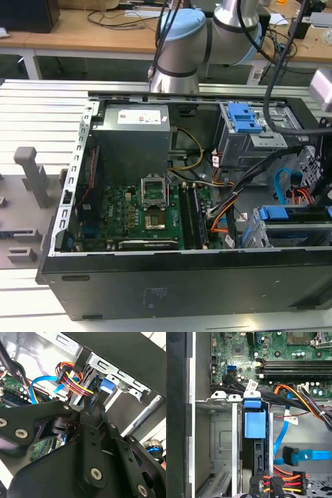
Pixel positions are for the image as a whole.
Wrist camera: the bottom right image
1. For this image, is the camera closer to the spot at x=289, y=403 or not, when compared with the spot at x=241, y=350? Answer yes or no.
yes
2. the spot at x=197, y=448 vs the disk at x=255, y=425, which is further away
the spot at x=197, y=448
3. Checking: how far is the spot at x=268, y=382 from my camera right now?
32.2cm
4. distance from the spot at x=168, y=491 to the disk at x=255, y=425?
10.4cm
